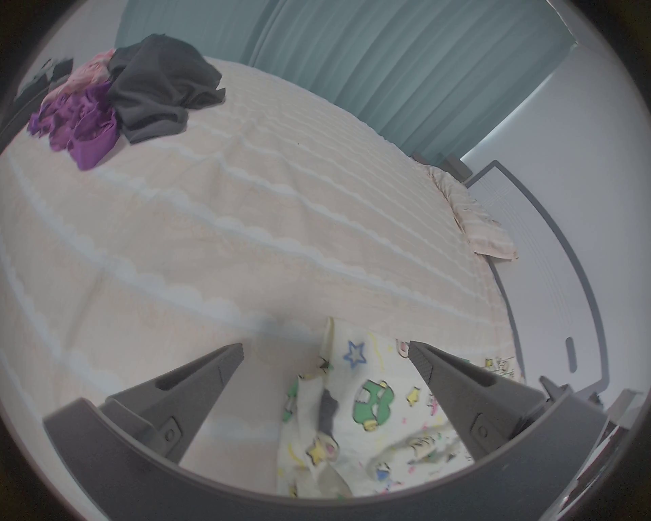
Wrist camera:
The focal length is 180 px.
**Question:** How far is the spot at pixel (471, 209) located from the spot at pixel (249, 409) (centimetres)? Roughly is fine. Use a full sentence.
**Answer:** Measured point to point, the spot at pixel (471, 209) and the spot at pixel (249, 409) are 107 centimetres apart.

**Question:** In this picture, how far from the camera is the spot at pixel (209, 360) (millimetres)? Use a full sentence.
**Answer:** The distance from the camera to the spot at pixel (209, 360) is 66 millimetres.

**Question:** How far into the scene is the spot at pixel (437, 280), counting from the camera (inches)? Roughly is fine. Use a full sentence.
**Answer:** The estimated depth of the spot at pixel (437, 280) from the camera is 12 inches.

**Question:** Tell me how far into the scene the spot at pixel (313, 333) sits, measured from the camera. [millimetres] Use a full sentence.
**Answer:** From the lens, the spot at pixel (313, 333) is about 137 millimetres away.

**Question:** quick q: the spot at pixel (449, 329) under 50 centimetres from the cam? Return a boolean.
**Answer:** true

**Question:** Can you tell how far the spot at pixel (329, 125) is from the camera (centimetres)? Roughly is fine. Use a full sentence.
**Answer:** Looking through the camera, the spot at pixel (329, 125) is about 46 centimetres away.

